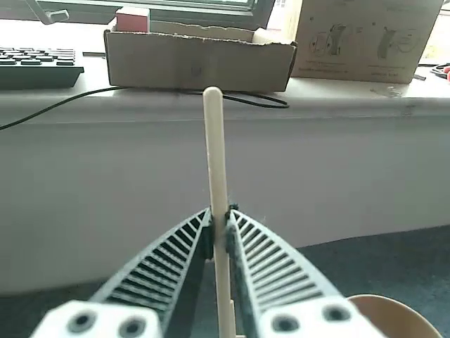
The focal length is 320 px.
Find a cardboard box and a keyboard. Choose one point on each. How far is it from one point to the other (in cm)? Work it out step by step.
Cardboard box: at (197, 59), depth ≈ 29.6 cm
Keyboard: at (35, 67), depth ≈ 26.8 cm
Gap across the image ≈ 13.5 cm
Depth gap = 29.6 − 26.8 = 2.8 cm
Distance = √(gap across the image² + depth gap²) = √(13.5² + 2.8²) = 13.8 cm
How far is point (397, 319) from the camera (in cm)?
22.0
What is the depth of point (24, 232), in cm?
38.3
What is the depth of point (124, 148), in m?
0.362
